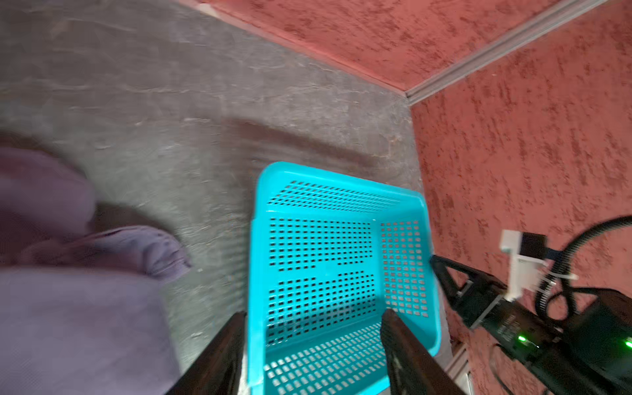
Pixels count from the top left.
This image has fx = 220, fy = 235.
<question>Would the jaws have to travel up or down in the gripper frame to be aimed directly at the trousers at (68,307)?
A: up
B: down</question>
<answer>B: down</answer>
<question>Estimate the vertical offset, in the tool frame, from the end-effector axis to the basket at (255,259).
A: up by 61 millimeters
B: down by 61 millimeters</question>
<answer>B: down by 61 millimeters</answer>
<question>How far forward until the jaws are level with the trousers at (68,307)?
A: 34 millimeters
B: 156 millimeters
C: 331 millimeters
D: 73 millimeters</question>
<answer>A: 34 millimeters</answer>
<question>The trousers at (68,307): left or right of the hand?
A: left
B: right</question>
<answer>A: left</answer>
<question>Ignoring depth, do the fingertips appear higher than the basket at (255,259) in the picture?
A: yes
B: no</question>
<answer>B: no</answer>
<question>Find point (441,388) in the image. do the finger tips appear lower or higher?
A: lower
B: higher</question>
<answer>B: higher</answer>
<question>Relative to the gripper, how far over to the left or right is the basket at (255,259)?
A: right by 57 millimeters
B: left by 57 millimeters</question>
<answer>B: left by 57 millimeters</answer>
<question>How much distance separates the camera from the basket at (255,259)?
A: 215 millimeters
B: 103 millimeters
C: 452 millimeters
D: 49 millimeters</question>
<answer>A: 215 millimeters</answer>
